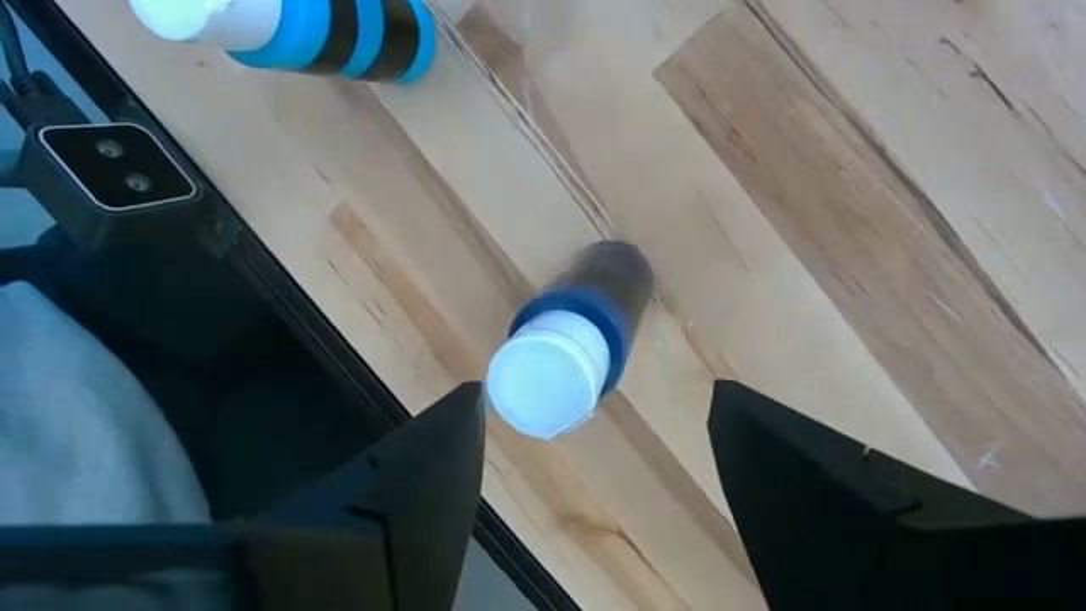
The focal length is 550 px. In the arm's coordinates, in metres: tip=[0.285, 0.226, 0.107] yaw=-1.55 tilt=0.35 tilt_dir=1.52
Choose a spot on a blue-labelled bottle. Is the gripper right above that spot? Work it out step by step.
Blue-labelled bottle: pixel (560, 355)
Going straight down, the gripper lands at: (681, 265)
Gap right in the picture ≈ -0.015 m
Gap up in the picture ≈ 0.001 m
Picture right, in the arm's axes = (cos(yaw), sin(yaw)) = (cos(-1.55), sin(-1.55)) = (0.021, -1.000)
Picture up, in the arm's axes = (-sin(yaw), cos(yaw)) = (1.000, 0.021)
Move = gap right · picture right + gap up · picture up = -0.015 · (0.021, -1.000) + 0.001 · (1.000, 0.021) = (0.001, 0.015) m
New position = tip + move = (0.285, 0.226) + (0.001, 0.015) = (0.286, 0.241) m
Length of the move = √(0.001² + 0.015²) = 0.015 m
Lined up (within 0.02 m)? 0.015 < 0.02, so yes
